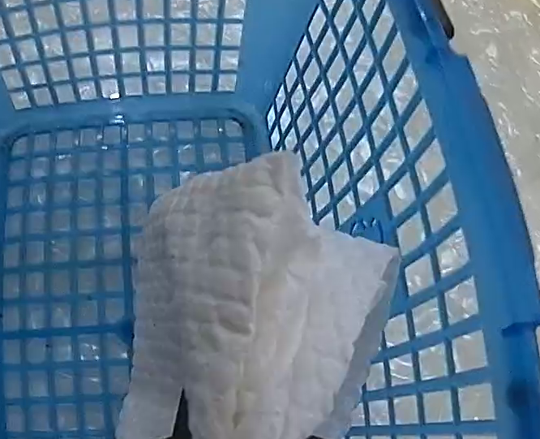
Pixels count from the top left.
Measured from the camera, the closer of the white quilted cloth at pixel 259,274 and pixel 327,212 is the white quilted cloth at pixel 259,274.
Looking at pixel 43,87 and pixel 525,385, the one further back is pixel 43,87.
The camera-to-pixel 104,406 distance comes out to 18.9 cm.
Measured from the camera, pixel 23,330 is 19.7 cm away.
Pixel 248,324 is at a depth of 9.6 cm.
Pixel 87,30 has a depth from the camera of 19.4 cm.
